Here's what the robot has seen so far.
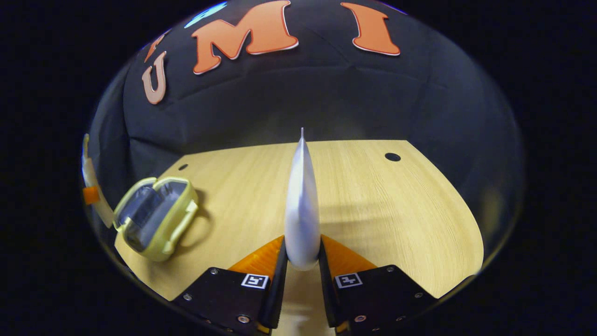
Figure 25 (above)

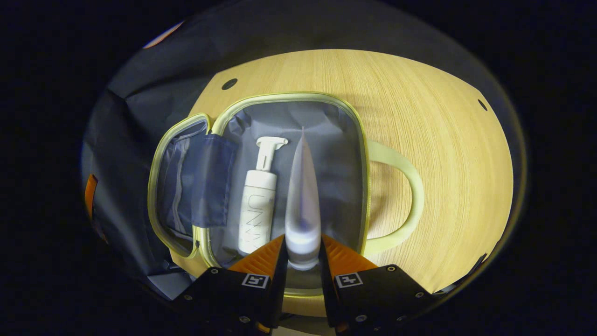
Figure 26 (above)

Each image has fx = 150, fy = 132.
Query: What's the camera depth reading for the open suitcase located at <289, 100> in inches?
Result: About 7.5 inches.
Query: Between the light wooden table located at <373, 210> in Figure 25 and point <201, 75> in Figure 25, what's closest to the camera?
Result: The light wooden table located at <373, 210> in Figure 25, I think.
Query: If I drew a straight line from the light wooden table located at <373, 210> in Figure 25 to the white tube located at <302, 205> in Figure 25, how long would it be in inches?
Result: It's about 9.3 inches.
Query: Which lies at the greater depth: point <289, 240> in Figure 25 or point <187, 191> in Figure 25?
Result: Looks like point <187, 191> in Figure 25.
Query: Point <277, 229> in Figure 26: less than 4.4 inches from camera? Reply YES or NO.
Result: NO
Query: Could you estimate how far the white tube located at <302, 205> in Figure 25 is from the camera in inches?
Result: Around 3.7 inches.
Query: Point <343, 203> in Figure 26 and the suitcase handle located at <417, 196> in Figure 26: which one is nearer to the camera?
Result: That's the suitcase handle located at <417, 196> in Figure 26.
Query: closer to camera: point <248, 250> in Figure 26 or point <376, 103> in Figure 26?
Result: Point <248, 250> in Figure 26 is closest.
